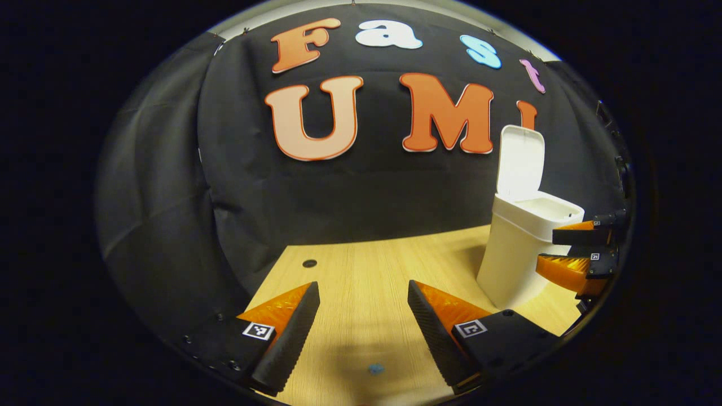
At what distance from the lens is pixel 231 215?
53.1 cm

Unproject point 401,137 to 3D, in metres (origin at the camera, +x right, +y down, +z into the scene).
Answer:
(0.118, -0.223, 0.475)

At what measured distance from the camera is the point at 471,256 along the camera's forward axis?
0.482 m

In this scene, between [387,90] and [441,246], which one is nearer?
[387,90]

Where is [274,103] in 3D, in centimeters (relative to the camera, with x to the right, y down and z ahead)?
(-26.1, -35.5, 41.8)

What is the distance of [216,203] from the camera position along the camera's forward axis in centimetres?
50.5

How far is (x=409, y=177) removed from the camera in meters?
0.533

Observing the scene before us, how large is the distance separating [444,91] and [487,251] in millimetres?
527

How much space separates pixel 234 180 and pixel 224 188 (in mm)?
56

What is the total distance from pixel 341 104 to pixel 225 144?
1.335ft

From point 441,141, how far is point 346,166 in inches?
11.99

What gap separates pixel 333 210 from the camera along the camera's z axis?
57.8 centimetres

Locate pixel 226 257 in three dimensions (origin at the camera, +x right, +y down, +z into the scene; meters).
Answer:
(-0.487, 0.213, 0.499)

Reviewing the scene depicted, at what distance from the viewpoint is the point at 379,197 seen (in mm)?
560

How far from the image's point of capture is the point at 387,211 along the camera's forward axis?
1.920 feet

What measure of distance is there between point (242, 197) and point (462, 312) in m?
0.654

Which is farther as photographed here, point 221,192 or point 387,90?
point 221,192

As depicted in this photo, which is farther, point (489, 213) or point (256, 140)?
point (489, 213)

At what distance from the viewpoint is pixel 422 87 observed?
15.67 inches

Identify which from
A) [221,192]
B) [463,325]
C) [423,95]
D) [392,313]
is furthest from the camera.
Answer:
[221,192]

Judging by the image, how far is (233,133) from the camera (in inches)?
17.32

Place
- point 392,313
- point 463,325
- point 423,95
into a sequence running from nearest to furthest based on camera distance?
point 463,325 < point 392,313 < point 423,95

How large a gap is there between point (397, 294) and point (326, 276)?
0.205 metres
